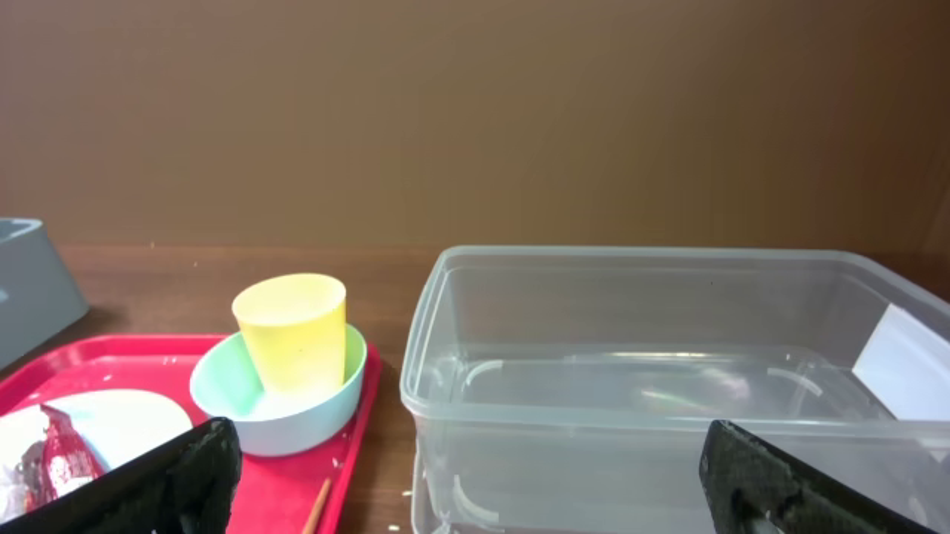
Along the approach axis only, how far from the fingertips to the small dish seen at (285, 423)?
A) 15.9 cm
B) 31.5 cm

A

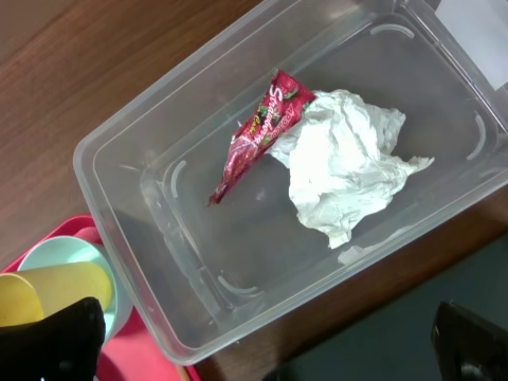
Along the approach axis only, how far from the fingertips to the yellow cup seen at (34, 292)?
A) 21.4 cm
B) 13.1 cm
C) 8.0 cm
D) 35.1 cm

B

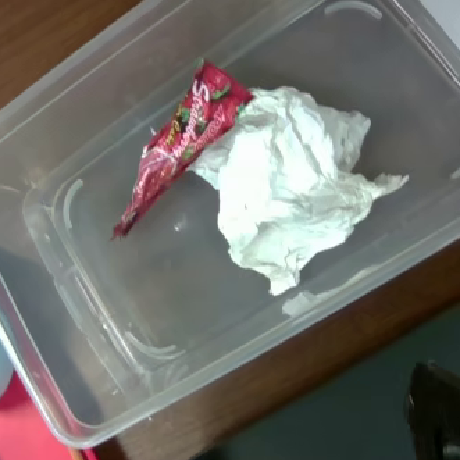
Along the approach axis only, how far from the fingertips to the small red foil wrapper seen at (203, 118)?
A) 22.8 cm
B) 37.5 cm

A

